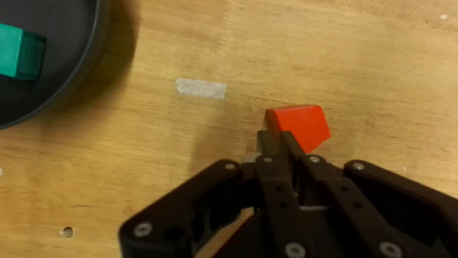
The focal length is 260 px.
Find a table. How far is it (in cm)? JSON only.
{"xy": [393, 90], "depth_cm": 22.5}
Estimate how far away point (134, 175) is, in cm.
22.5
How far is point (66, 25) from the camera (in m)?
0.20
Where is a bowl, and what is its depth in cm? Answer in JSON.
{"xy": [69, 43], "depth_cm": 20.5}
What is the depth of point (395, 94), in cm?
22.5
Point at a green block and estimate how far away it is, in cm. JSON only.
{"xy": [21, 52], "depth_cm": 18.3}
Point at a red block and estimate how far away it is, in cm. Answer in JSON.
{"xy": [304, 123], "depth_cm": 18.4}
